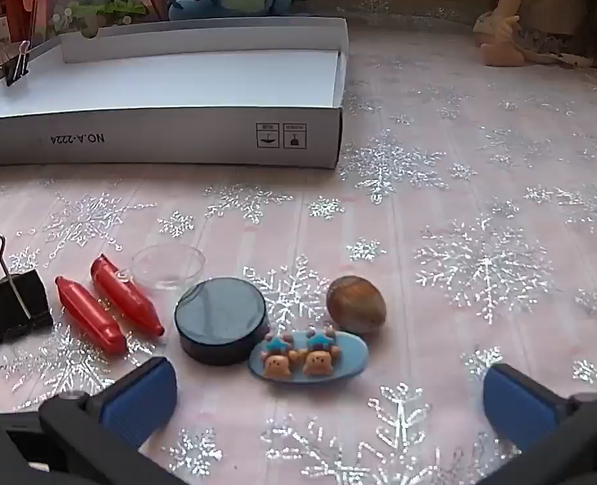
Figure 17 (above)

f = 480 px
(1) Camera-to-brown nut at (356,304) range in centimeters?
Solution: About 16.7 cm.
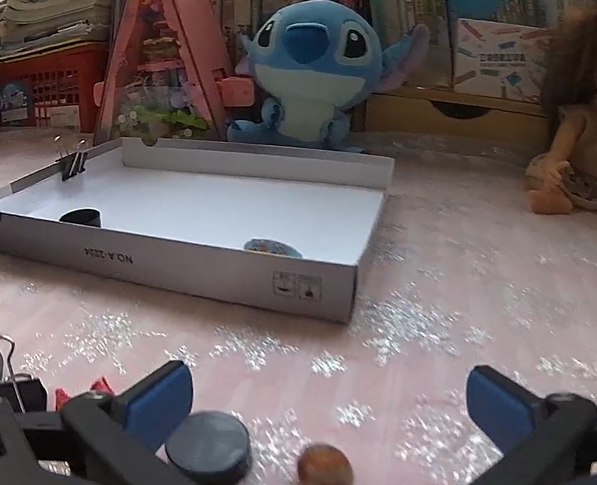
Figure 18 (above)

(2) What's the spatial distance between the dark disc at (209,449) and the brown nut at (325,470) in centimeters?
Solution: About 4.5 cm.
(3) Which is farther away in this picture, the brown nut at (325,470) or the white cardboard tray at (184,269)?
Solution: The white cardboard tray.
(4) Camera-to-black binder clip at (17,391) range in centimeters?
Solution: About 17.9 cm.
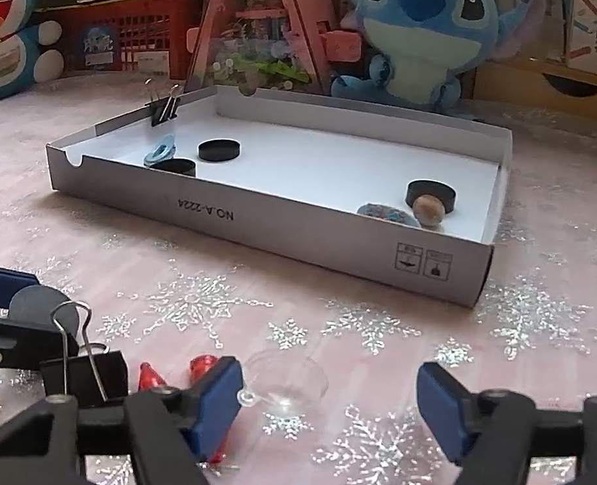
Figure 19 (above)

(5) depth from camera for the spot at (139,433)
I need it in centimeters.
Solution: About 7.6 cm.
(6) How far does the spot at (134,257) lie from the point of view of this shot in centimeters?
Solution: About 25.6 cm.
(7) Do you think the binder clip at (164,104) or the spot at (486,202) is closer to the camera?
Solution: The spot at (486,202).
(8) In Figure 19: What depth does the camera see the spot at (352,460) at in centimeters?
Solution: About 15.2 cm.
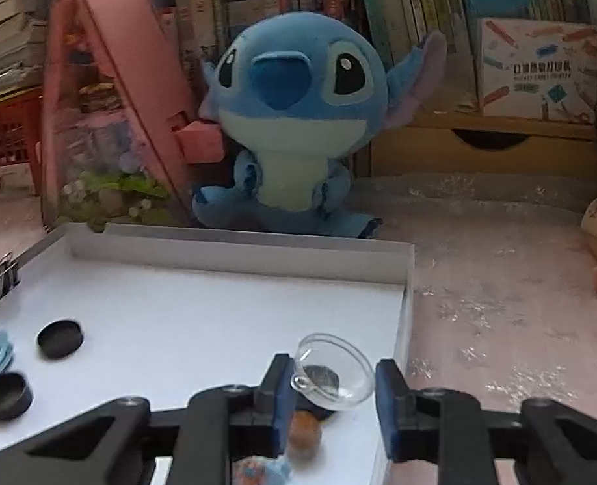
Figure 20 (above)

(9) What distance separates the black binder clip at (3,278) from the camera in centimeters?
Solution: About 32.7 cm.
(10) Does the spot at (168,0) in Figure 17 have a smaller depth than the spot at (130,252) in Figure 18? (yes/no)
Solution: No.
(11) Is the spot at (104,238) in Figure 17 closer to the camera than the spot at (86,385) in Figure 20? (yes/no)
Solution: Yes.
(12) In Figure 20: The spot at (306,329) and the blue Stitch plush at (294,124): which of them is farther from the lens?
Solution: The blue Stitch plush at (294,124).
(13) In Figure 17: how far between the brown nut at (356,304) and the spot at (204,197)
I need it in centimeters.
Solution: About 11.1 cm.
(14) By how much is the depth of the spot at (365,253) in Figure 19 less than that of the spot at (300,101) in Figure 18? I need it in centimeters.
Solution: 27.2 cm.
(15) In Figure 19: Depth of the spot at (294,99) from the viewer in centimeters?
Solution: About 46.7 cm.
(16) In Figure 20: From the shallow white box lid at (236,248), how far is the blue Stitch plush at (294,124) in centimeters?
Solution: About 10.3 cm.
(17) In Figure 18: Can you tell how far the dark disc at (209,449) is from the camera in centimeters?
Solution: About 17.0 cm.
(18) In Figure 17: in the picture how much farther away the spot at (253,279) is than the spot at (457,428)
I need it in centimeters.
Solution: About 5.7 cm.
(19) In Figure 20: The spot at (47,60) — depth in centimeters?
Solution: About 38.0 cm.
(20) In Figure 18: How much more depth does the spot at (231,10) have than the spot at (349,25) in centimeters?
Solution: About 14.1 cm.
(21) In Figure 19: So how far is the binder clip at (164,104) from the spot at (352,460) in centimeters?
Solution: About 36.4 cm.
